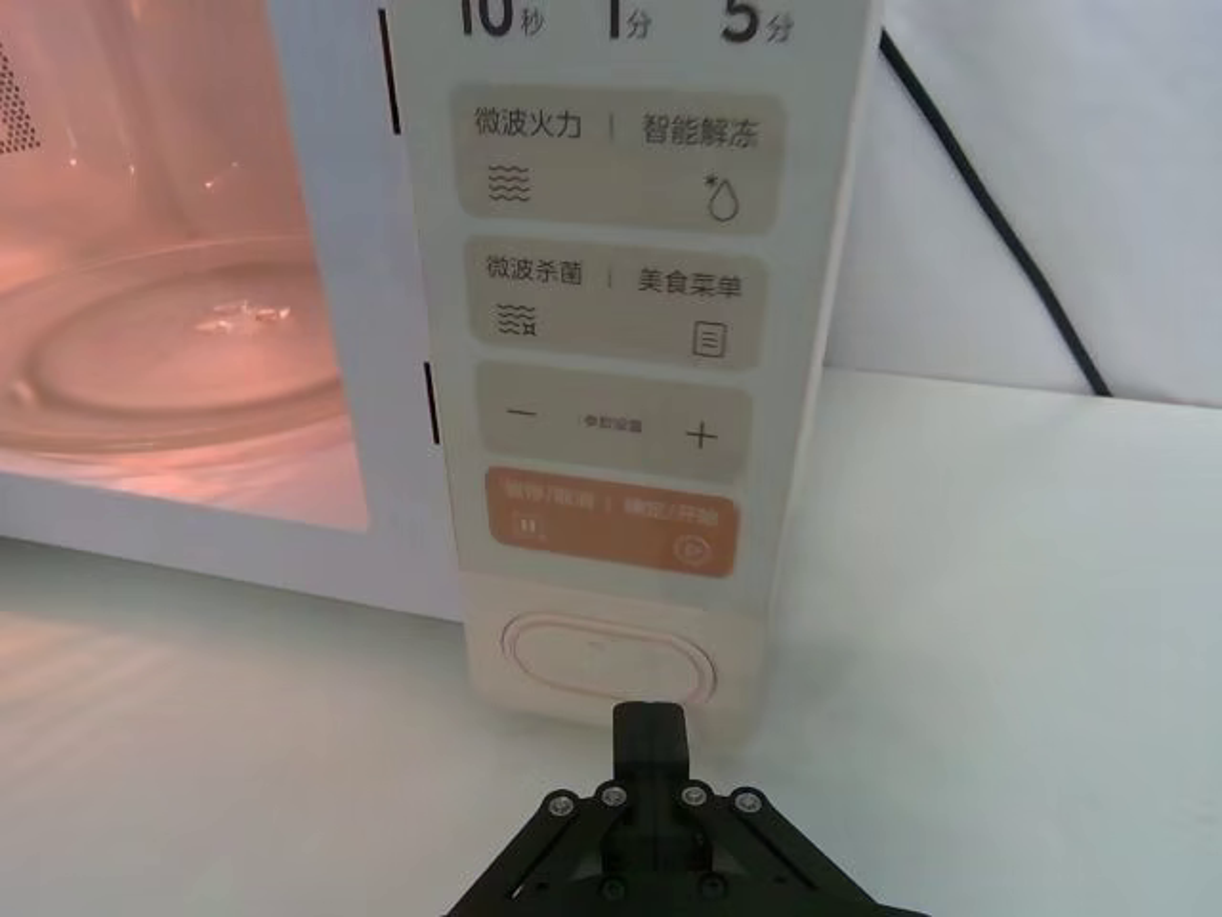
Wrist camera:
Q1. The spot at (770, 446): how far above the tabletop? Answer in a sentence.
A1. It's 11.4 cm up.

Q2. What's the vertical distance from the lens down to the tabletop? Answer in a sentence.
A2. The camera is at 19.1 cm.

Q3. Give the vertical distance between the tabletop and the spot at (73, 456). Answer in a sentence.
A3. It's 5.2 cm up.

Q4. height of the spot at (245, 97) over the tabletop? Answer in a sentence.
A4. It's 14.0 cm up.

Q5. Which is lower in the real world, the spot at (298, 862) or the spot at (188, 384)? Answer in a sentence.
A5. It's the spot at (298, 862).

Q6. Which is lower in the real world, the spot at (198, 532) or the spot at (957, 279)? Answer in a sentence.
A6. The spot at (198, 532) is lower.

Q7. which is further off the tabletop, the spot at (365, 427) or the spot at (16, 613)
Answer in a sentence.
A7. It's the spot at (365, 427).

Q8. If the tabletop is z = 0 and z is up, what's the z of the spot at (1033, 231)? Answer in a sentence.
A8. It's 9.2 cm up.

